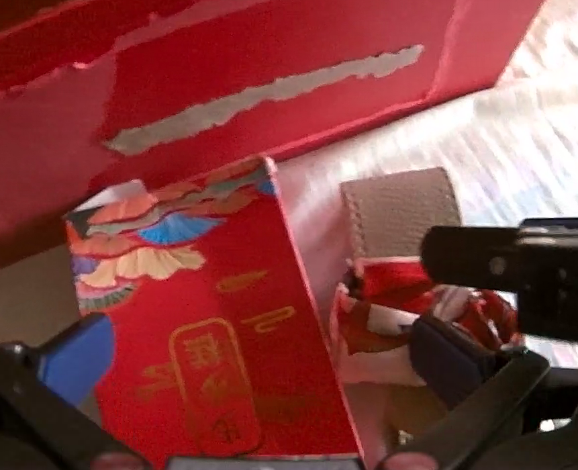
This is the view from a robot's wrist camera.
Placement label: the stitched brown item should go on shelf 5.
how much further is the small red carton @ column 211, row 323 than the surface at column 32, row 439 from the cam 4 inches
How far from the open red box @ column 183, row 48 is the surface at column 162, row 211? 3 inches
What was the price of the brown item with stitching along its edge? The photo cannot show that.
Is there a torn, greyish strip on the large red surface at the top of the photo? Yes, a torn, greyish strip is visible on that surface.
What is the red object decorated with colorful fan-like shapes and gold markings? It appears to be a red cardboard box or packet.
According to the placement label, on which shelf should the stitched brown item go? Shelf 5.
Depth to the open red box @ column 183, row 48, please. 5 inches
